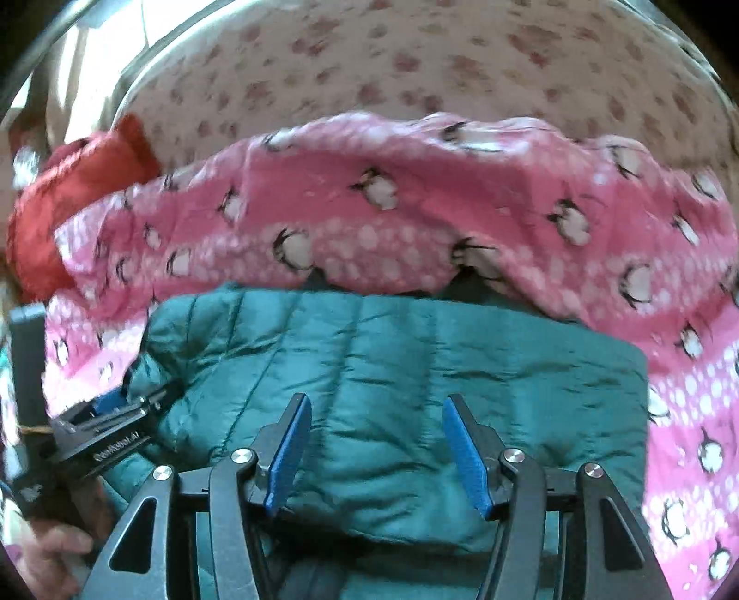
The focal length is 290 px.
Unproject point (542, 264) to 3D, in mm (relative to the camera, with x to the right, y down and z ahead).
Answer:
(138, -49, 199)

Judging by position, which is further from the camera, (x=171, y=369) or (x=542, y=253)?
(x=542, y=253)

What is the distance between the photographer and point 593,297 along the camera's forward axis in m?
0.191

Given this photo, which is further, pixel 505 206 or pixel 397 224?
pixel 397 224

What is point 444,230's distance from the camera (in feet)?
0.691

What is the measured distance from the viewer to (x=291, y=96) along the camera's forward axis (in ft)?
0.687

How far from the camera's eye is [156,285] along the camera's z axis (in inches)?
11.96

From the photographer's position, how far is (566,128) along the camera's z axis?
6.65 inches

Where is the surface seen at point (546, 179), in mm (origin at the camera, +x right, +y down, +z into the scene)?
(132, -110, 166)

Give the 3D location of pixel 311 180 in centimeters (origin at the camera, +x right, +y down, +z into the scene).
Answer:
(-5.3, -12.5, 22.2)

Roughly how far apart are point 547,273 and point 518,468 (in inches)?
7.39

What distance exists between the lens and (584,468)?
0.061 m

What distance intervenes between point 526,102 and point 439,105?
3.24 inches

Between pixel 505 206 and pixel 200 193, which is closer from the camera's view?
pixel 505 206

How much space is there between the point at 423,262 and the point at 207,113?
1.052 ft

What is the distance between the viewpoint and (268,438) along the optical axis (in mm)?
83

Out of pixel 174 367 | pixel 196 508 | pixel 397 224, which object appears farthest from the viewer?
pixel 397 224

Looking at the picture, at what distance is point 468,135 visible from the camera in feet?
0.551

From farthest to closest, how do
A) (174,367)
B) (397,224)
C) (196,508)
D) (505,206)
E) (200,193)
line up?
(200,193) → (397,224) → (505,206) → (174,367) → (196,508)

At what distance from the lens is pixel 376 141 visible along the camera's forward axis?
182mm

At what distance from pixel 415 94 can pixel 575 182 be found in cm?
15.3

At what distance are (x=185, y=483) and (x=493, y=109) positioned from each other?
11.94 inches

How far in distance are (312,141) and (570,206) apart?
213mm
